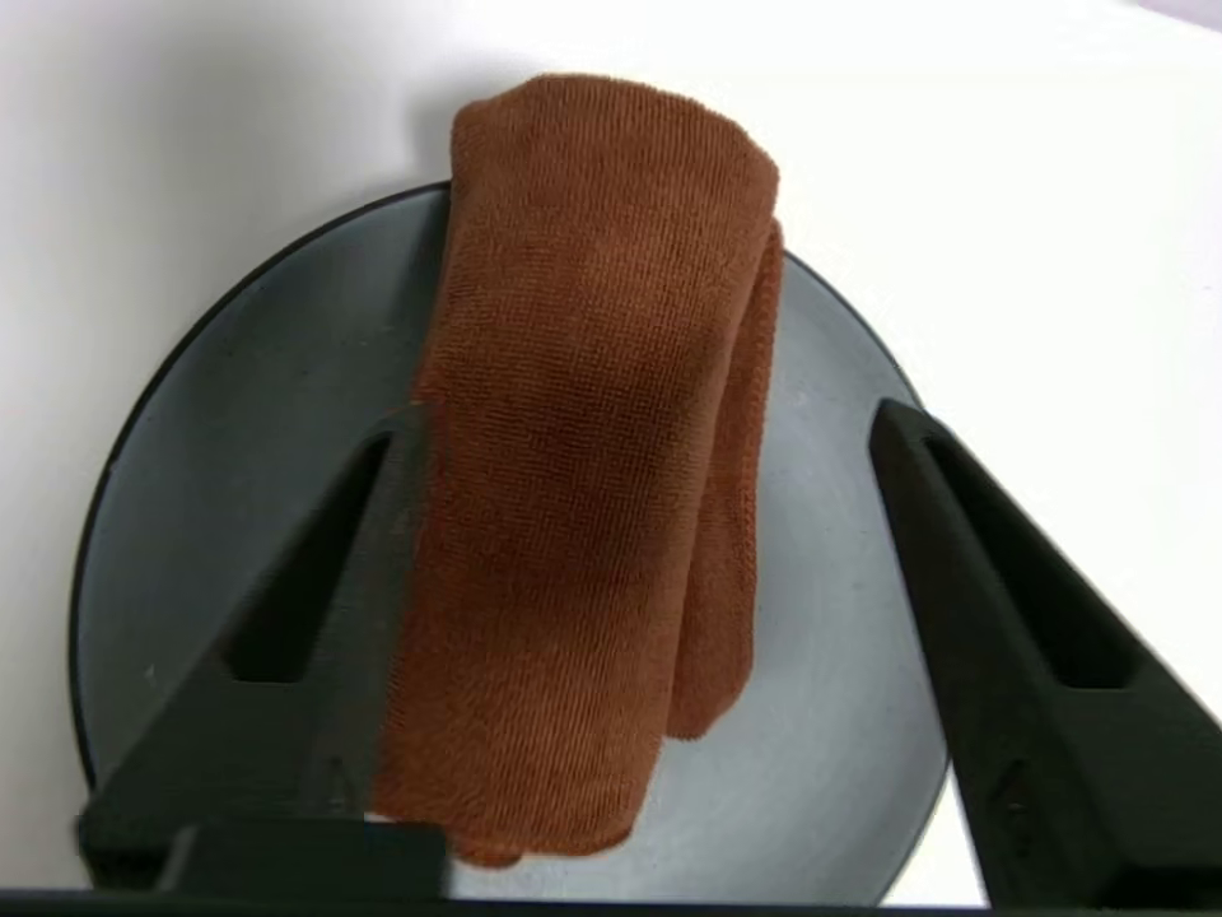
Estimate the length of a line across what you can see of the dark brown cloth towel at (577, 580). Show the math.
Actual span ≈ 17.2 cm
Opposite edges: (551, 852), (626, 82)
Span in pixels = √((626 − 551)² + (852 − 82)²) = 774 px
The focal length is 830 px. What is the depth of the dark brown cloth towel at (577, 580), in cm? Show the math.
Depth = focal length × actual span ÷ span in pixels = 830 × 17.2 ÷ 774 = 18.4 cm
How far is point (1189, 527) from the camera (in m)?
0.292
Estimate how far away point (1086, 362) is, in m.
0.288
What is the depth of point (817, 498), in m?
0.243
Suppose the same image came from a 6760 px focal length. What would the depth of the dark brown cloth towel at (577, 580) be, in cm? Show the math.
Depth = focal length × actual span ÷ span in pixels = 6760 × 17.2 ÷ 774 = 150.2 cm
